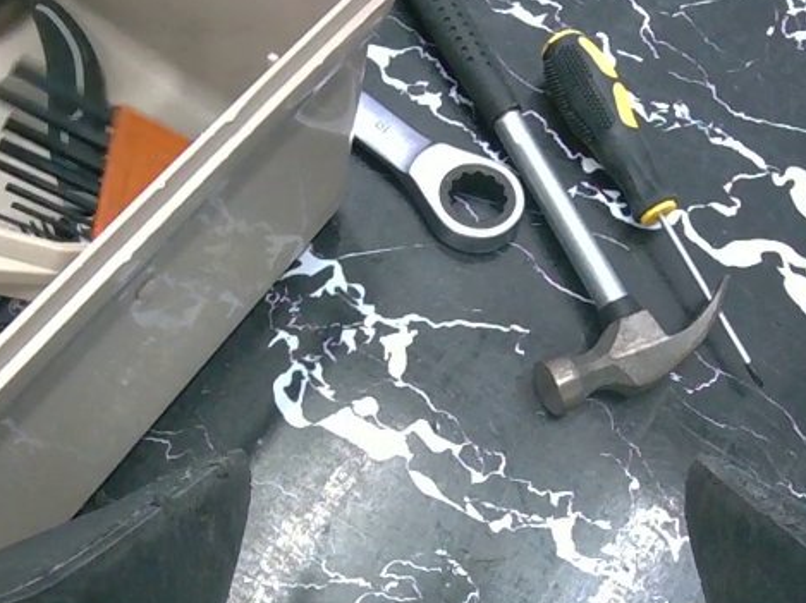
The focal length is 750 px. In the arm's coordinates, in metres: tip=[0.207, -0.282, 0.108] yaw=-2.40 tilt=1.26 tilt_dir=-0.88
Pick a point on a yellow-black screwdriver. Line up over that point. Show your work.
Yellow-black screwdriver: pixel (612, 124)
Spot straight below the gripper: (422, 547)
Error right in the image ~ 0.069 m
Error up in the image ~ 0.159 m
Image right, in the arm's axes = (cos(yaw), sin(yaw)) = (cos(-2.40), sin(-2.40)) = (-0.737, -0.675)
Image up, in the arm's axes = (-sin(yaw), cos(yaw)) = (0.675, -0.737)
Move = error right * image right + error up * image up = 0.069 * (-0.737, -0.675) + 0.159 * (0.675, -0.737) = (0.056, -0.164) m
Target = tip + move = (0.207, -0.282) + (0.056, -0.164) = (0.263, -0.446) m
Distance to move = sqrt(0.056**2 + (-0.164)**2) = 0.173 m
Lined up to begin with (within 0.02 m)? 0.173 >= 0.02, so no
